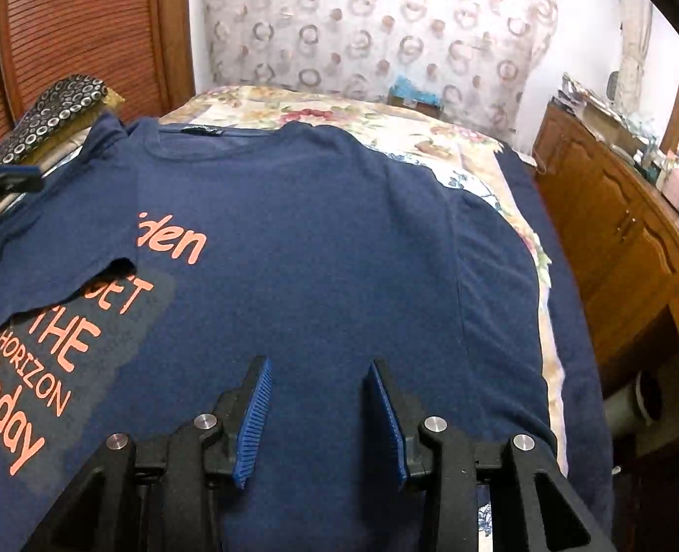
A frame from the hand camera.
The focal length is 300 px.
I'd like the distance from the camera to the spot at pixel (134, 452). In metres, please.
Looking through the camera, the spot at pixel (134, 452) is about 0.058 metres away.
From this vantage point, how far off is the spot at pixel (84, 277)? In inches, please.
The spot at pixel (84, 277) has a depth from the camera of 5.8 inches.
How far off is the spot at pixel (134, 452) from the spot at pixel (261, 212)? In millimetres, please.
The 3D distance between the spot at pixel (261, 212) and the spot at pixel (134, 452) comes to 168 millimetres.
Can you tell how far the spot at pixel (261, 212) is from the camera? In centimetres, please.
Seen from the camera, the spot at pixel (261, 212) lies at a depth of 19.9 centimetres.
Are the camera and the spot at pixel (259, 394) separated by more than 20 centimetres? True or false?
false
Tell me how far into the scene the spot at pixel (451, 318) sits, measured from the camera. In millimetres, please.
Along the camera's viewing axis, the spot at pixel (451, 318) is 152 millimetres out.
